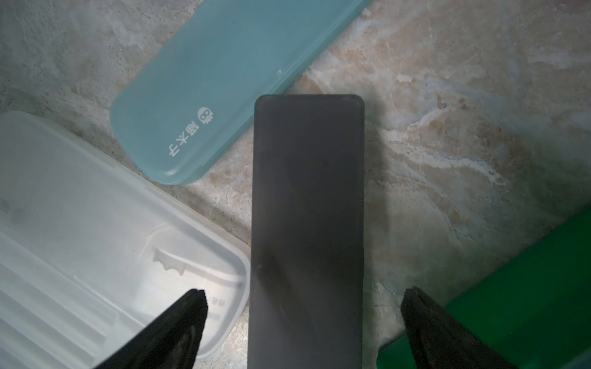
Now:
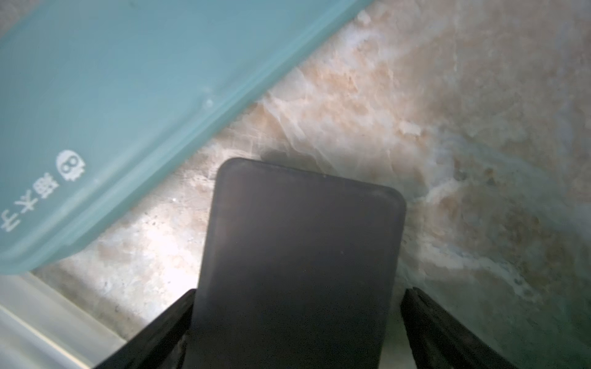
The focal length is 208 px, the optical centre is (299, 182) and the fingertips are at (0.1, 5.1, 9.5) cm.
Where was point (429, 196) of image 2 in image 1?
[421, 121]
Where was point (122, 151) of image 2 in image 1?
[231, 105]
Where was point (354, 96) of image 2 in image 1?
[365, 62]
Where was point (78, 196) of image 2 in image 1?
[209, 133]
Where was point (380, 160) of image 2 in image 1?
[386, 101]
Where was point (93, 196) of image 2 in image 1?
[215, 134]
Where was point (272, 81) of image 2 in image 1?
[312, 59]
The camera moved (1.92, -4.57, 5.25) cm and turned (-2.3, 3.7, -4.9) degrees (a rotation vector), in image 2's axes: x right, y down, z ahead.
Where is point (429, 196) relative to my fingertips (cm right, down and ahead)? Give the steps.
In image 1: (421, 121)
Lens distortion: small, but non-square pixels can throw off triangulation
Estimated depth: about 9.8 cm
Right of the camera = (x - centre x) * depth / focal length = (429 - 299) * 9.8 / 208 = 6.1 cm
Down from the camera = (y - centre y) * depth / focal length = (196 - 182) * 9.8 / 208 = 0.7 cm
From the fingertips = (right, down, depth) - fingertips = (6.1, 0.7, 9.8) - (0.1, 5.1, 9.5) = (6.0, -4.4, 0.3) cm
Between the fingers? no
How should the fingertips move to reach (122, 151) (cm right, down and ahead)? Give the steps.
In image 1: (231, 105)
Lens distortion: small
With the camera's turn undone = (231, 105) rotated by (2.3, -3.7, 4.9) degrees = (222, 87)
Disparity in x = 222 - 122 = 100 px
Pixels from centre = 222 - 299 = -77 px
Depth = (focal length * move right - pixels from centre * move ahead) / disparity = (208 * 1.92 - (-77) * 5.25) / 100 = (399.36 - (-404.25)) / 100 = 803.61 / 100 = 8.0 cm
Right of the camera = (x - centre x) * depth / focal length = (122 - 299) * 8.0 / 208 = -6.8 cm
Down from the camera = (y - centre y) * depth / focal length = (151 - 182) * 8.0 / 208 = -1.2 cm
From the fingertips = (right, down, depth) - fingertips = (-6.8, -1.2, 8.0) - (0.1, 5.1, 9.5) = (-6.9, -6.3, -1.5) cm
Between the fingers? no
